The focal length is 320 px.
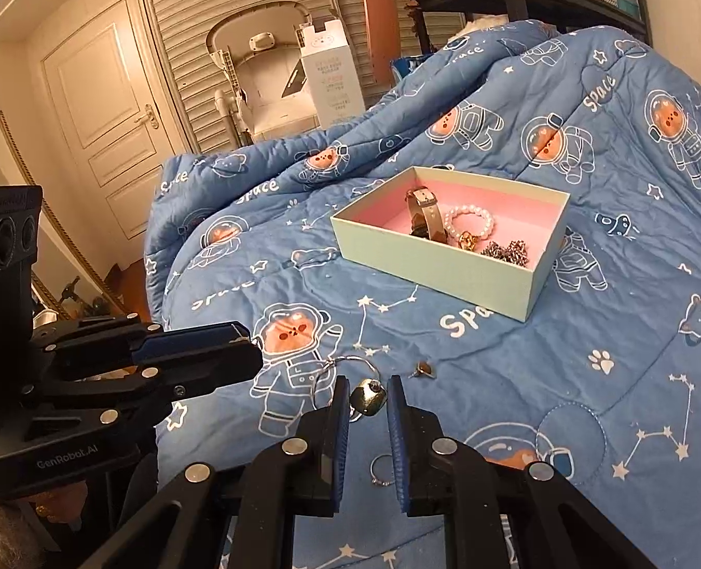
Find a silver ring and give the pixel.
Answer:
(381, 469)

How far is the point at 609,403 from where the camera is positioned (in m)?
0.147

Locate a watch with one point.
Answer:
(424,214)

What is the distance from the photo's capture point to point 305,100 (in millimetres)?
1289

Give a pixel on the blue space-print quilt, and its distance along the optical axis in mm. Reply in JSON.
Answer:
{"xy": [627, 331], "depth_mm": 178}

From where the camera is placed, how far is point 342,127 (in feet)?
1.660

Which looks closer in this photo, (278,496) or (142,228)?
(278,496)

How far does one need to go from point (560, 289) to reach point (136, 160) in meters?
2.475

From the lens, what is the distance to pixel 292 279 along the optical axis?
327 millimetres

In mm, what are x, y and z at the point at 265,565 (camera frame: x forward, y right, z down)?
(40, -17, 51)

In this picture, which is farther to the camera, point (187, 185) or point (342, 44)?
point (342, 44)

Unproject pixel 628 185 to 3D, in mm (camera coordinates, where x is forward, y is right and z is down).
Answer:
(276, 348, -133)

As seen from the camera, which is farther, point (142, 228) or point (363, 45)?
point (142, 228)

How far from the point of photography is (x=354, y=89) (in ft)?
2.123

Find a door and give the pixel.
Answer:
(102, 118)

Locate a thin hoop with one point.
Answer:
[352, 367]

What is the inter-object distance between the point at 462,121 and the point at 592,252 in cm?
24.7

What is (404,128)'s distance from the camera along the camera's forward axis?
1.480 feet

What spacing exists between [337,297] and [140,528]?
0.251 meters

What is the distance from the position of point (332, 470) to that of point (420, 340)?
166mm

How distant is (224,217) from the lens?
446mm

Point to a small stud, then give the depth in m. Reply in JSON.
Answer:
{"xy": [424, 370], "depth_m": 0.205}

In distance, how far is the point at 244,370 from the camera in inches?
5.09
